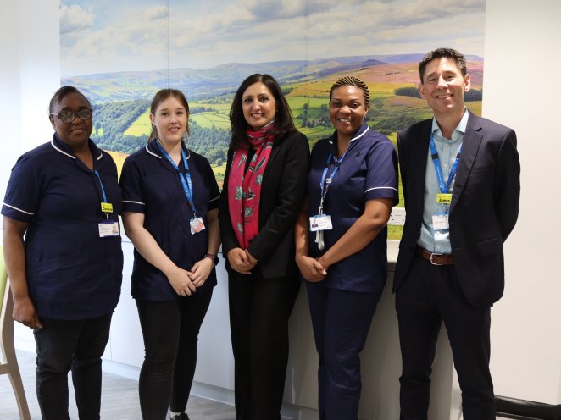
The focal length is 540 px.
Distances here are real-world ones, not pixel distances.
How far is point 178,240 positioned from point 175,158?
373 millimetres

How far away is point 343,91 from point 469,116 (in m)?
0.51

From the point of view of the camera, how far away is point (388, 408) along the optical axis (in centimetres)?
248

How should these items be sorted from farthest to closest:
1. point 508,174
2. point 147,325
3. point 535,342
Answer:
point 535,342, point 147,325, point 508,174

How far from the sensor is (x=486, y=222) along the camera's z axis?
1.98 metres

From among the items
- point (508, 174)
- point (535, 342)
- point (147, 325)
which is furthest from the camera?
point (535, 342)

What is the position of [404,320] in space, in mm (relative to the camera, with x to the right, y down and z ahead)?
(501, 446, 2165)

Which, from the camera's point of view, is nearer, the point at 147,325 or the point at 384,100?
the point at 147,325

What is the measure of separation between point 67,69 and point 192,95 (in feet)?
3.66

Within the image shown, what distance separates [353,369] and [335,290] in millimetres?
344

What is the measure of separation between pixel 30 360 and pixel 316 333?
7.95 feet

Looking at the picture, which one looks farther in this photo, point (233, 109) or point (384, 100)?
point (384, 100)

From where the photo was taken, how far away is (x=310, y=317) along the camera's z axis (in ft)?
8.63

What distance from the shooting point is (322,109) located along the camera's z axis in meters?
3.18

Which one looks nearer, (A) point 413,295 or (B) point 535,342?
(A) point 413,295

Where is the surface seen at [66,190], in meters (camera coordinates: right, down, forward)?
(-0.85, -0.08, 2.15)

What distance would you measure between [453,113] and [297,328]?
130cm

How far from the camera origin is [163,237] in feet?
7.69

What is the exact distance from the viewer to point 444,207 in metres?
2.03

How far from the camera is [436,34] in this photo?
112 inches

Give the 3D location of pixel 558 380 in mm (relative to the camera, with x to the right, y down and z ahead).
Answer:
(1497, 918, 2884)

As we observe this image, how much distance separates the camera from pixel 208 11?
3.46 meters

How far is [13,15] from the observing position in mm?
4329
